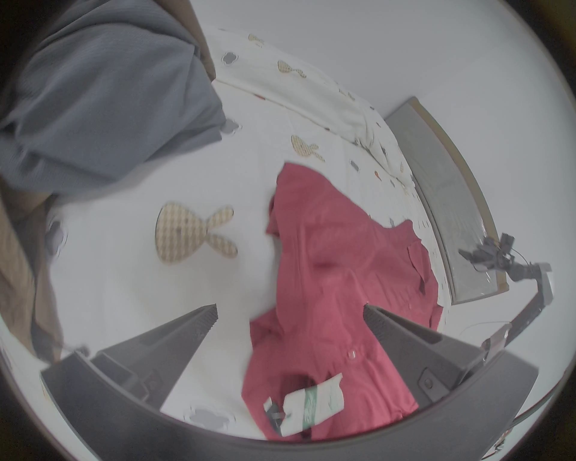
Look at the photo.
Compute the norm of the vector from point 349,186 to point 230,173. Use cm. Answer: 24.9 centimetres
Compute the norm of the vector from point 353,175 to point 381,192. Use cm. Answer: 14.3 centimetres
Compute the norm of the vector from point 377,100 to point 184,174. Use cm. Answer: 132.9 centimetres
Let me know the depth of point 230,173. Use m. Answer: 0.181 metres
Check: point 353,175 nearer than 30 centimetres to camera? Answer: no
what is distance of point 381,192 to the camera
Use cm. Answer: 42.8 centimetres
